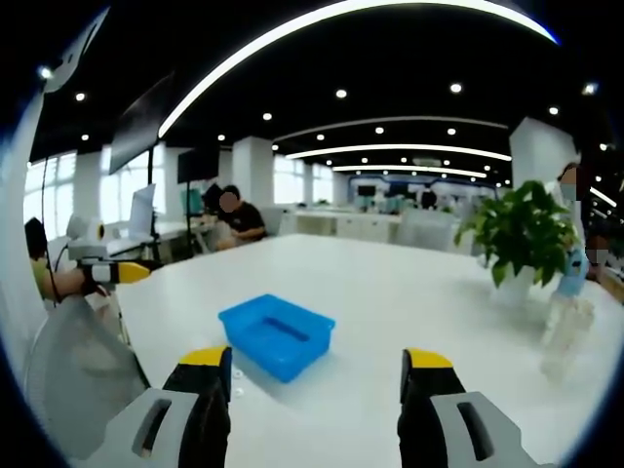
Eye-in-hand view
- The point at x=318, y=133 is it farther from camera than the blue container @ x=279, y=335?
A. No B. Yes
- B. Yes
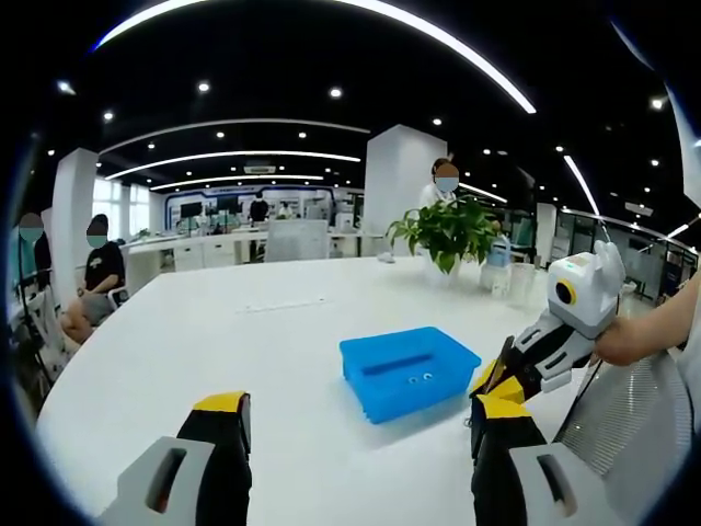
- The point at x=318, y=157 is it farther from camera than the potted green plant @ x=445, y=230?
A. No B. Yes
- B. Yes
